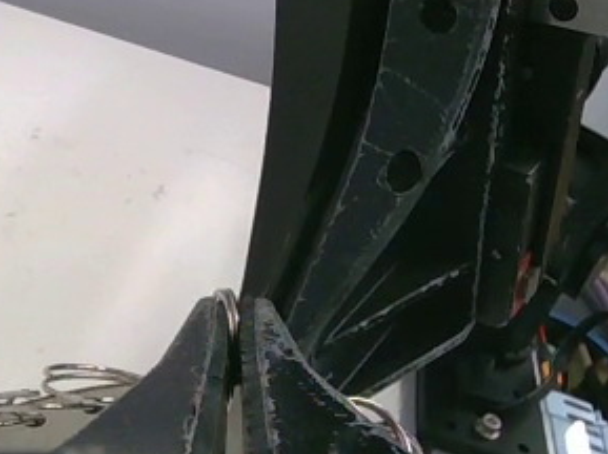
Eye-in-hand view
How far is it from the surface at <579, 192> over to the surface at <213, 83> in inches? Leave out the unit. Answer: 13.9
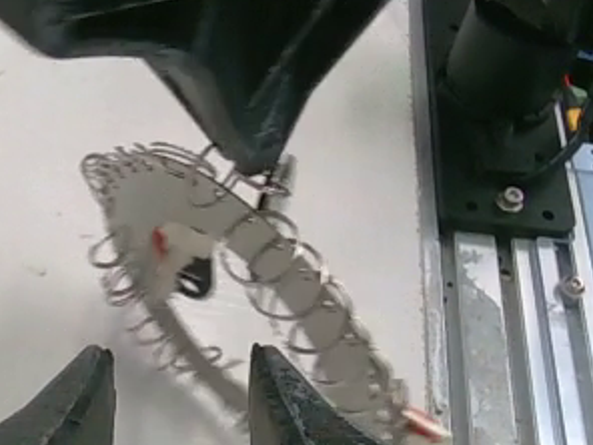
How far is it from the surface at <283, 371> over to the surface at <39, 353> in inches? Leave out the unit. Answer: 9.7
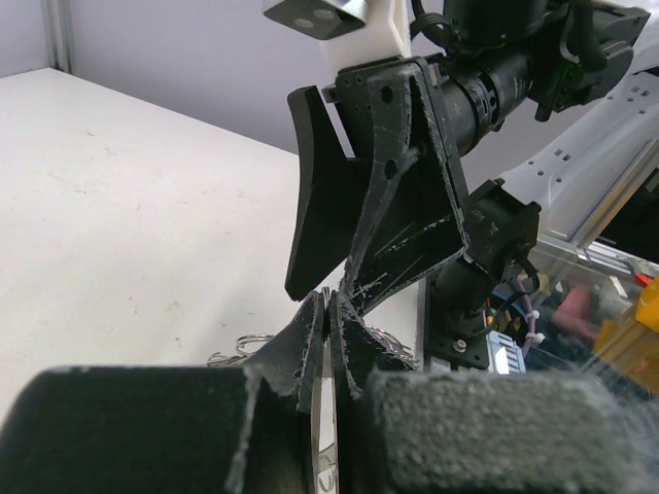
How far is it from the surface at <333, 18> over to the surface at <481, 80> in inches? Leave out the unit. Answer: 3.9
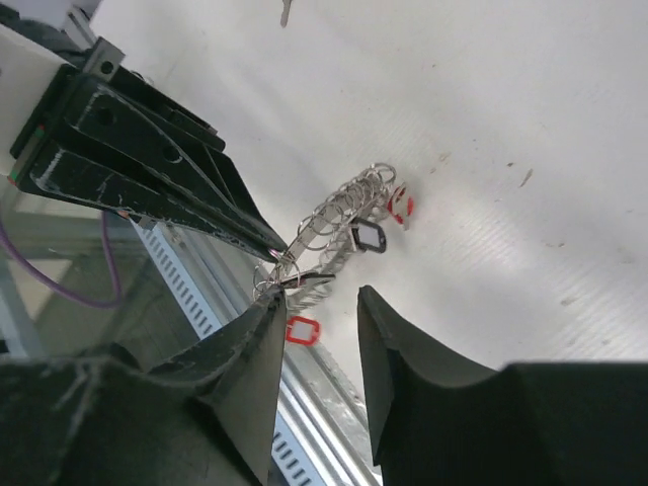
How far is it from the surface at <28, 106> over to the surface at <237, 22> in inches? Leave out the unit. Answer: 13.6
